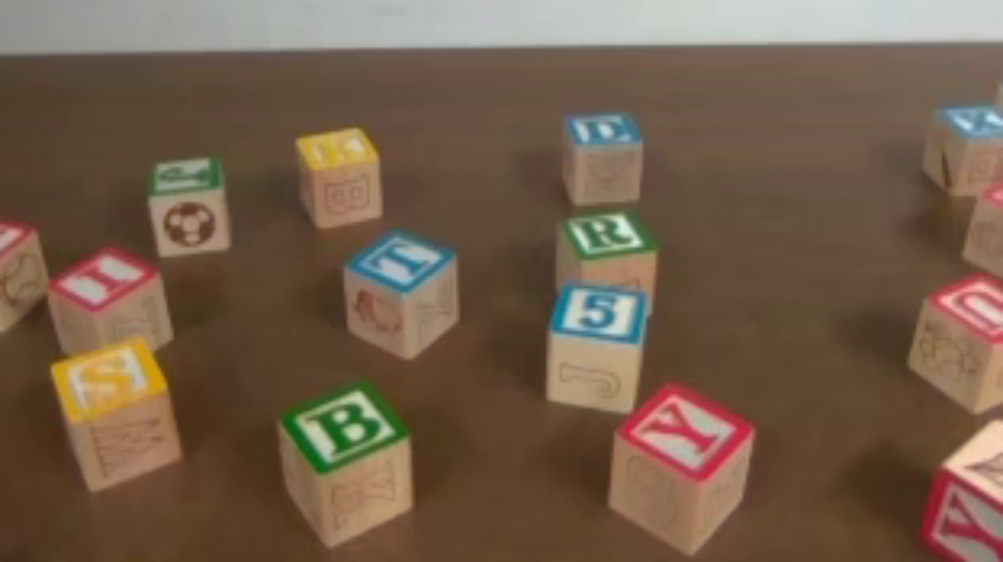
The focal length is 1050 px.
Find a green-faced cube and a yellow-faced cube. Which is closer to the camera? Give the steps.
Green-faced cube: at (342, 428), depth ≈ 30.4 cm
Yellow-faced cube: at (335, 155), depth ≈ 44.7 cm
Compare the depths: 30.4 < 44.7
Closer: green-faced cube
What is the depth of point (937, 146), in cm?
47.6
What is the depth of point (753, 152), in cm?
50.6
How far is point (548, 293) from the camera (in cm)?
41.0
